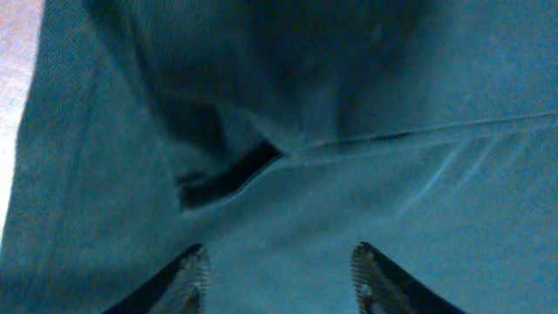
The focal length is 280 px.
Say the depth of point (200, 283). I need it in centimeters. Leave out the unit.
8.9
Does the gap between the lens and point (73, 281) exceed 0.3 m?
Nope
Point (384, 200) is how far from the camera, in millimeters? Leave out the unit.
162
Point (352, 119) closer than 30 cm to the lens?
Yep
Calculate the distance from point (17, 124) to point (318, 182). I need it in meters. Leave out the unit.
0.128
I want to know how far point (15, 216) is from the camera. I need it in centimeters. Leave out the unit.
11.8
